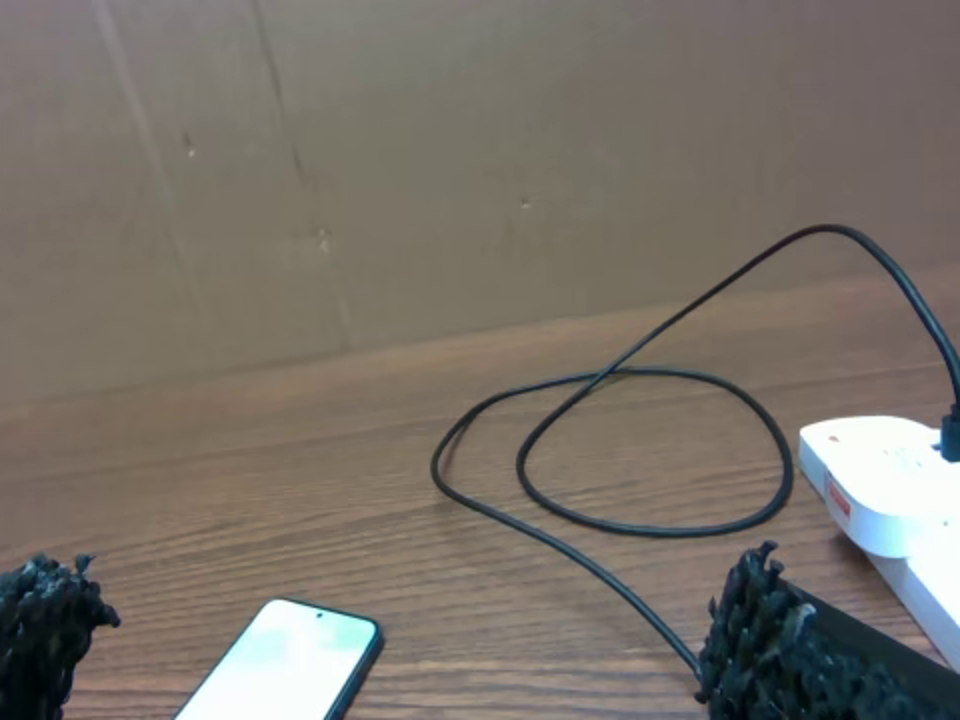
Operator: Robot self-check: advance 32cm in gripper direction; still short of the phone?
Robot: Nope.
